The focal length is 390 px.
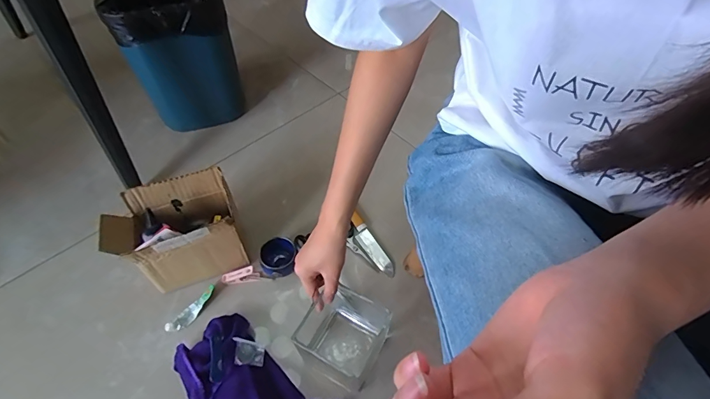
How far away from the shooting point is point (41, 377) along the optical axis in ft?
1.797

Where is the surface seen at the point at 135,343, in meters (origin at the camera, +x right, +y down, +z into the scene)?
(-0.330, 0.217, 0.587)

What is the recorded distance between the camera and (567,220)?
0.843 feet

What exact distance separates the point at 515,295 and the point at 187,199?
1.810 feet

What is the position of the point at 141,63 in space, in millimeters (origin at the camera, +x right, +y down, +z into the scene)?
(-381, -243, 700)

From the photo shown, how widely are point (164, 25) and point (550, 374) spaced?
28.89 inches

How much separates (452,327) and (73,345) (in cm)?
59.2

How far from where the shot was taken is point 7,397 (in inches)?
20.88

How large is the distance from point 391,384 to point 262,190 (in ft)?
1.383

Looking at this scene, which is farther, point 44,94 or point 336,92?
point 44,94

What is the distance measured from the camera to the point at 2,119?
1112mm

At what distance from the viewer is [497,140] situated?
33.6cm

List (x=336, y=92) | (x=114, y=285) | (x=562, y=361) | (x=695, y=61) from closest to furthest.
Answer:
1. (x=562, y=361)
2. (x=695, y=61)
3. (x=114, y=285)
4. (x=336, y=92)

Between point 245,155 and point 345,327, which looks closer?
point 345,327

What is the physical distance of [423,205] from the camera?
35.7 centimetres

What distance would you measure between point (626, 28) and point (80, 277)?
30.34 inches

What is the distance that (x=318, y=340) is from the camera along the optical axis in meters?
0.583

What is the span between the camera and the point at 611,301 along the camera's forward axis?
143 millimetres

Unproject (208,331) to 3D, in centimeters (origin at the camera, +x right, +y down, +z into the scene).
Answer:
(-21.3, 19.2, 57.1)

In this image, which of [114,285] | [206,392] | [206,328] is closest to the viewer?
[206,392]

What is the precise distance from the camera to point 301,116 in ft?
2.893

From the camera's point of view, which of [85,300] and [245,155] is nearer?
[85,300]

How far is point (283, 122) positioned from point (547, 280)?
767 mm
